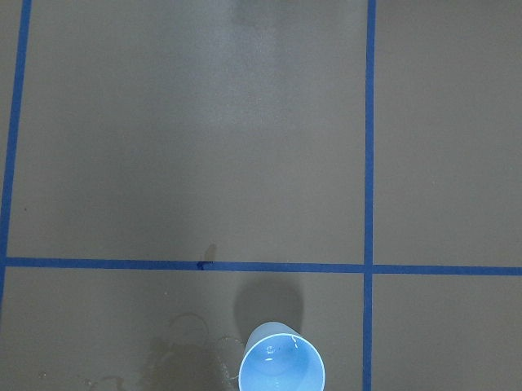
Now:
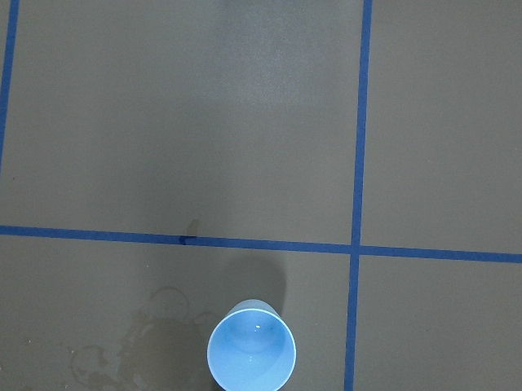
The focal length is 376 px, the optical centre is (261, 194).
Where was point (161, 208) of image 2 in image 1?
[178, 234]
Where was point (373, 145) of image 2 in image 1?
[381, 167]
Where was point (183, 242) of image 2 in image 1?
[201, 267]
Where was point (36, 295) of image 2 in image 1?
[51, 327]
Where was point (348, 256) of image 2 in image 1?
[362, 275]
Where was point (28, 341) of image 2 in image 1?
[45, 376]
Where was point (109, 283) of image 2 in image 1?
[127, 311]
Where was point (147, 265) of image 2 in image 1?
[165, 292]
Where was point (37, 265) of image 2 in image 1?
[52, 296]
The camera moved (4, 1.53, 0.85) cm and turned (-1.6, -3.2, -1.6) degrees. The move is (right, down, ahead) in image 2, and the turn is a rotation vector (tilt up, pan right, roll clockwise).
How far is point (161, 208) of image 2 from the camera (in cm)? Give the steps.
Same point in image 1: (178, 234)
Lens distortion: small
With the camera's turn undone = (178, 234) rotated by (1.6, 3.2, 1.6) degrees = (199, 221)
Parallax in x = 199 - 161 = 38 px
Pixels from centre = 199 - 261 = -62 px
Depth = (focal length * move right - pixels from centre * move ahead) / parallax = (376 * 4 - (-62) * 0.85) / 38 = (1504 - (-52.7)) / 38 = 1556.7 / 38 = 41.0 cm
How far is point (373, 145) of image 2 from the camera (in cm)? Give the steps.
Same point in image 1: (381, 167)
Lens distortion: small
With the camera's turn undone = (381, 167) rotated by (1.6, 3.2, 1.6) degrees = (406, 160)
Parallax in x = 406 - 373 = 33 px
Pixels from centre = 406 - 261 = 145 px
Depth = (focal length * move right - pixels from centre * move ahead) / parallax = (376 * 4 - 145 * 0.85) / 33 = (1504 - 123.25) / 33 = 1380.75 / 33 = 41.8 cm
